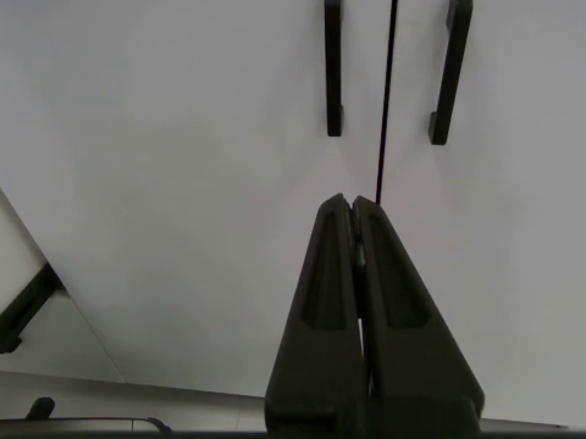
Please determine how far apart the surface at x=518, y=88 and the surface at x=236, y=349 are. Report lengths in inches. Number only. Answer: 18.6
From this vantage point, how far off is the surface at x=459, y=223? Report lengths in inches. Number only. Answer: 14.8
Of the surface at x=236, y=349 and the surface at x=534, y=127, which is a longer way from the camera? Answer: surface at x=236, y=349
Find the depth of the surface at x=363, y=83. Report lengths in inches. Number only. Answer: 11.9
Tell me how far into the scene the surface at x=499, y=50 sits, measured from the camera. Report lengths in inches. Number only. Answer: 10.7
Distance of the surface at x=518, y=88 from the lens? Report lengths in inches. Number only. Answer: 11.3
